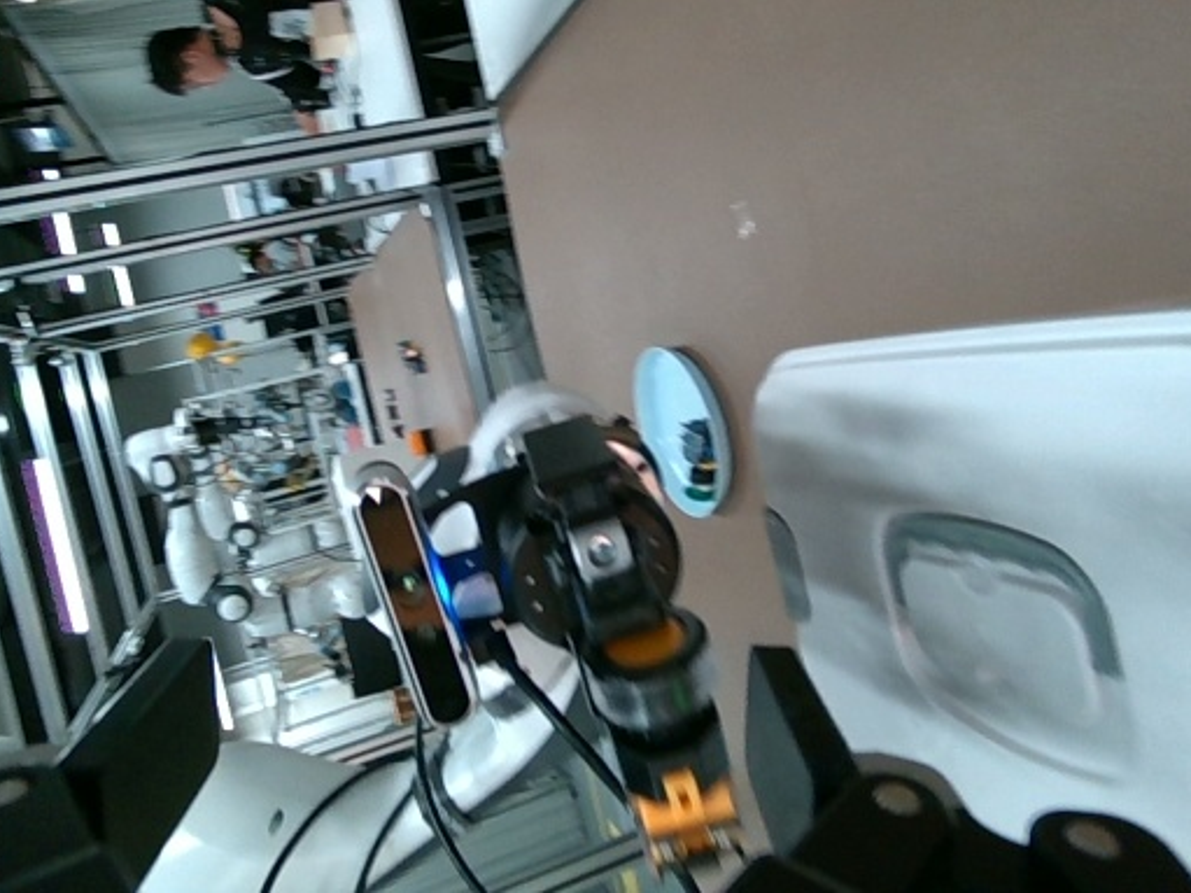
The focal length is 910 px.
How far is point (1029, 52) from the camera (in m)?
0.46
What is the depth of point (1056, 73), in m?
0.45
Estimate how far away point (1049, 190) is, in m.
0.47
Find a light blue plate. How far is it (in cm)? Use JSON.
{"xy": [679, 416], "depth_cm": 93.5}
